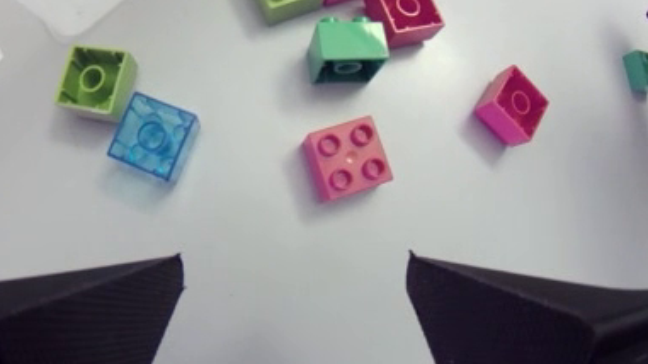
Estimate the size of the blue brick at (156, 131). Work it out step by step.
Real span ~ 3.1 cm
Edge pixels: (141, 169), (168, 104)
Apparent span = sqrt((168 - 141)**2 + (169 - 104)**2) = 70 px
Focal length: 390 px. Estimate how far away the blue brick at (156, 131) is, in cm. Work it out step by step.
Depth = focal length * real span / apparent span = 390 * 3.1 / 70 = 17.3 cm
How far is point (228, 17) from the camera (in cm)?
19.4
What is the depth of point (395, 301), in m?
0.183
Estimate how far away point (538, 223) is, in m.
0.197
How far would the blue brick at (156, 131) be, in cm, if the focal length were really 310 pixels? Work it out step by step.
Depth = focal length * real span / apparent span = 310 * 3.1 / 70 = 13.7 cm
